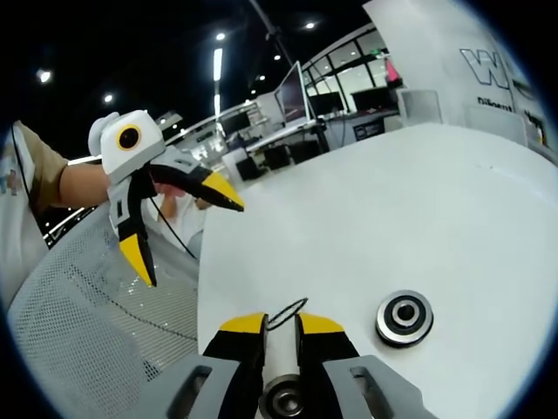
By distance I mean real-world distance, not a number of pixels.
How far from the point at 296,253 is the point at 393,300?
5.07 inches

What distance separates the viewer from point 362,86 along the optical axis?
86.47 inches

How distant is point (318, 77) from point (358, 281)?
3.95m

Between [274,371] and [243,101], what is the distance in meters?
4.92

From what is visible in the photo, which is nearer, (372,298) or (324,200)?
(372,298)

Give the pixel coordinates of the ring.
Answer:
[286,312]

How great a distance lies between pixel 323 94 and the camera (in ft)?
5.96

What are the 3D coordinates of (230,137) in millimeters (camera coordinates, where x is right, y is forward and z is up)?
(-909, 2984, 1508)

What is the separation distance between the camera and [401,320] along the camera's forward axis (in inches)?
3.45

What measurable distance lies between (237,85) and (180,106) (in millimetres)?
1297

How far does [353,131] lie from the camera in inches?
61.31

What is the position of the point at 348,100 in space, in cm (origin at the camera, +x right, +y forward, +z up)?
(117.9, 259.0, 212.5)

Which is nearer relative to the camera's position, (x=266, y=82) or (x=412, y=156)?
(x=412, y=156)

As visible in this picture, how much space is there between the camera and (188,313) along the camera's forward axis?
0.24m

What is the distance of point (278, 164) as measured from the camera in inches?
116.37

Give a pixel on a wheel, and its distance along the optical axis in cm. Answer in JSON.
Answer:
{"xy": [404, 316], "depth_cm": 9.1}

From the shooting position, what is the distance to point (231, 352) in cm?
6.6

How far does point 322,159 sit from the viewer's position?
52.0cm

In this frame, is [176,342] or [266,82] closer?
[176,342]
